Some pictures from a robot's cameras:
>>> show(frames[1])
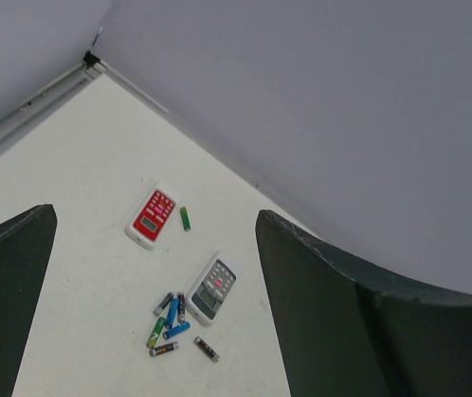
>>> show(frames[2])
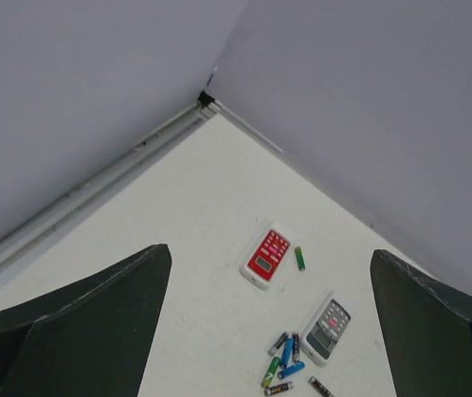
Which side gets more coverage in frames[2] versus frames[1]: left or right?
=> left
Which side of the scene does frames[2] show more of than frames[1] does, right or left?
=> left
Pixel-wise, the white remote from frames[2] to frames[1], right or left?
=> left
